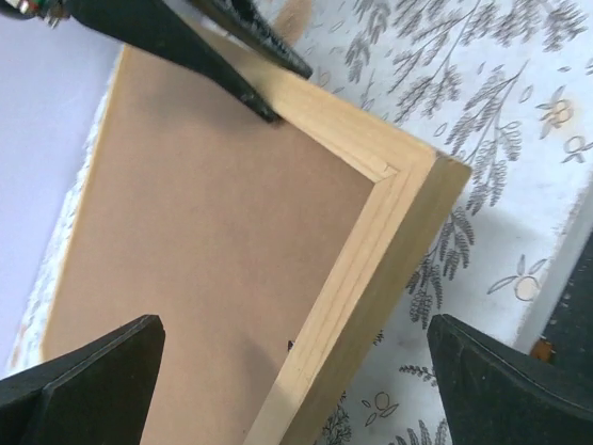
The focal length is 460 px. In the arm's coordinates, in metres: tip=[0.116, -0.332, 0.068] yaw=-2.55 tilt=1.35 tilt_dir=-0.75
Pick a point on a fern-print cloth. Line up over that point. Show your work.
Fern-print cloth: at (501, 77)
Spot straight below the gripper: (309, 321)
Offset right in the image ~ 0.059 m
Offset up in the image ~ 0.099 m
Image right, in the arm's axes = (cos(yaw), sin(yaw)) = (cos(-2.55), sin(-2.55)) = (-0.830, -0.558)
Image up, in the arm's axes = (-sin(yaw), cos(yaw)) = (0.558, -0.830)
Move = offset right * image right + offset up * image up = 0.059 * (-0.830, -0.558) + 0.099 * (0.558, -0.830) = (0.006, -0.115) m
Target = tip + move = (0.116, -0.332) + (0.006, -0.115) = (0.122, -0.447) m
Distance to move = sqrt(0.006**2 + (-0.115)**2) = 0.115 m
Lined up before moving (within 0.02 m)? 0.115 >= 0.02, so no
